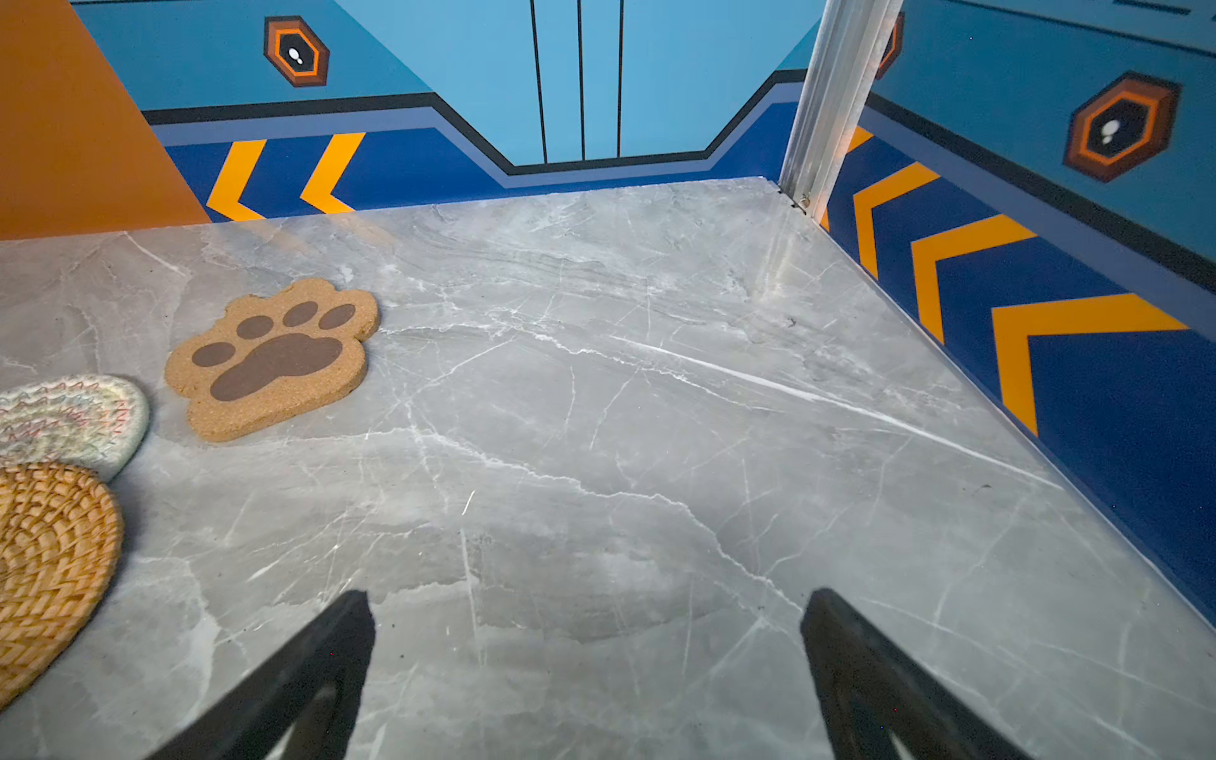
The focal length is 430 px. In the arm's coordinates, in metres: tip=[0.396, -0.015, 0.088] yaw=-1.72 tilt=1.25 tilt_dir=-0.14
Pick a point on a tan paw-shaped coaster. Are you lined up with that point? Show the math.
Tan paw-shaped coaster: at (276, 360)
Spot straight below the gripper: (593, 691)
Gap right in the picture ≈ -0.189 m
Gap up in the picture ≈ 0.153 m
Picture right, in the arm's axes = (cos(yaw), sin(yaw)) = (cos(-1.72), sin(-1.72)) = (-0.149, -0.989)
Picture up, in the arm's axes = (-sin(yaw), cos(yaw)) = (0.989, -0.149)
Move = gap right × picture right + gap up × picture up = -0.189 × (-0.149, -0.989) + 0.153 × (0.989, -0.149) = (0.179, 0.164) m
Target = tip + move = (0.396, -0.015) + (0.179, 0.164) = (0.575, 0.149) m
Length of the move = √(0.179² + 0.164²) = 0.243 m
Lined up (within 0.02 m)? 0.243 ≥ 0.02, so no
